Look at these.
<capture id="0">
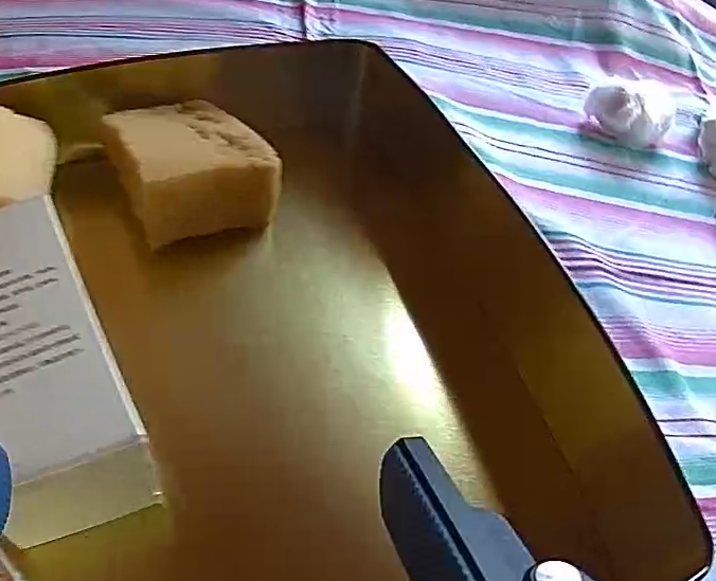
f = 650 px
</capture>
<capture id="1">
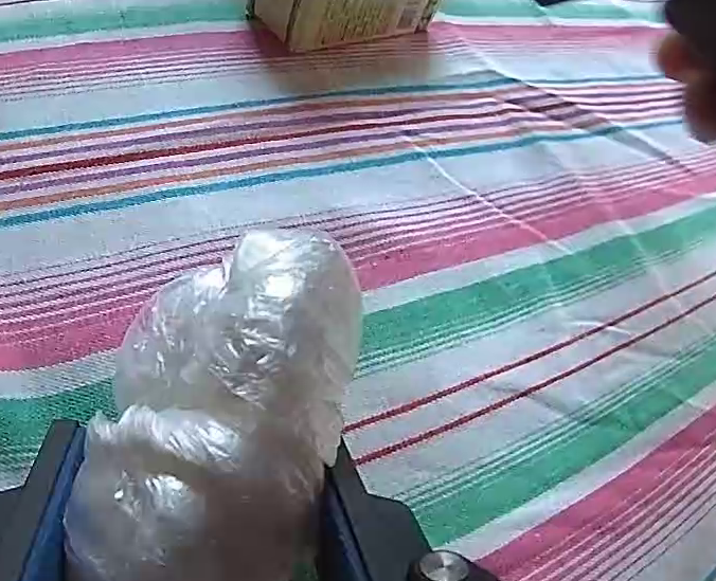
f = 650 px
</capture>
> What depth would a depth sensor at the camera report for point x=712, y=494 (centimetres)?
approximately 16.4 cm
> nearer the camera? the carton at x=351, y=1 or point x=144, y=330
point x=144, y=330
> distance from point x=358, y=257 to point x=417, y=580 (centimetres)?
approximately 10.2 cm
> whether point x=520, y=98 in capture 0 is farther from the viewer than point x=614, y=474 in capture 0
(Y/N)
Y
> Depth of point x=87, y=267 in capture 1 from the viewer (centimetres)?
approximately 14.0 cm
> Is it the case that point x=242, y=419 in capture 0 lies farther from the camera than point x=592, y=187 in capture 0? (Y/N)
N
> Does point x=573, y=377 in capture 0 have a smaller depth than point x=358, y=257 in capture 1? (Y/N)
N
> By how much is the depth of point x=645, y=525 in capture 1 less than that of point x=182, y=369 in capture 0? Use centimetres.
8.3 cm
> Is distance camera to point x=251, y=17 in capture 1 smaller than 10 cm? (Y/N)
N
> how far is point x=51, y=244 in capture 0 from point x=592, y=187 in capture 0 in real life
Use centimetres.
approximately 29.9 cm
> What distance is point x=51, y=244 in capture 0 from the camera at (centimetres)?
approximately 18.4 cm
